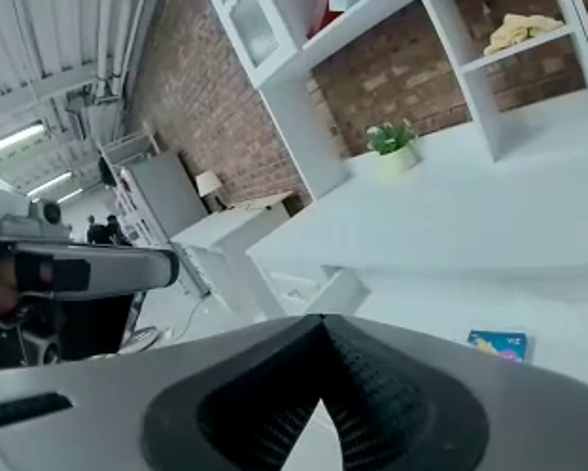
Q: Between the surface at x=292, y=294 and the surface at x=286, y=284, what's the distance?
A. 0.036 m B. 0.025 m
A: A
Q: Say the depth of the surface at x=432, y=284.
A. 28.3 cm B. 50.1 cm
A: B
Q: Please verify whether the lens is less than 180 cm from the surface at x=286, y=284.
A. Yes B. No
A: A
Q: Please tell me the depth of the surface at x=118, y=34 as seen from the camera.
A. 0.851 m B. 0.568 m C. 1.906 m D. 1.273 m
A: C
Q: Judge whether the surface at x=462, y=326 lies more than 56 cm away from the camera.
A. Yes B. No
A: B
